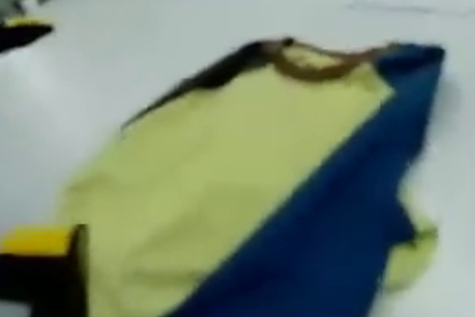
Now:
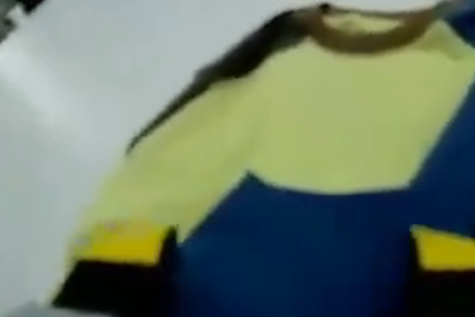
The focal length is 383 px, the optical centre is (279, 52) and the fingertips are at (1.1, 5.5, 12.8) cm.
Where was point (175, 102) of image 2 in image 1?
[159, 100]
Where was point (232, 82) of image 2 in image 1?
[204, 92]
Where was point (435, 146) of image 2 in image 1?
[325, 155]
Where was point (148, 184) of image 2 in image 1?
[126, 155]
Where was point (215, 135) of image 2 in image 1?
[180, 131]
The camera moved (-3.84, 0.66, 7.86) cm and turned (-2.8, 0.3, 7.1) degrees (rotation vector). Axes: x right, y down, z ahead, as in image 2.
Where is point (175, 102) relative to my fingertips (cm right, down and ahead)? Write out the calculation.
In image 1: (159, 100)
Lens distortion: too large to triangulate
Depth by eye ≈ 27.5 cm
Right of the camera ≈ -7.7 cm
Down from the camera ≈ 3.8 cm
From the fingertips = (right, down, depth) - fingertips = (-7.7, 3.8, 27.5) - (1.1, 5.5, 12.8) = (-8.8, -1.7, 14.7) cm
Between the fingers? no
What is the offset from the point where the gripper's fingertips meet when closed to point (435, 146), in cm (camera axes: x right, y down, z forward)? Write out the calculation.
In image 1: (325, 155)
Lens distortion: too large to triangulate
Depth by eye ≈ 17.1 cm
Right of the camera ≈ 7.6 cm
Down from the camera ≈ 4.6 cm
From the fingertips = (right, down, depth) - fingertips = (7.6, 4.6, 17.1) - (1.1, 5.5, 12.8) = (6.5, -0.9, 4.3) cm
Between the fingers? no
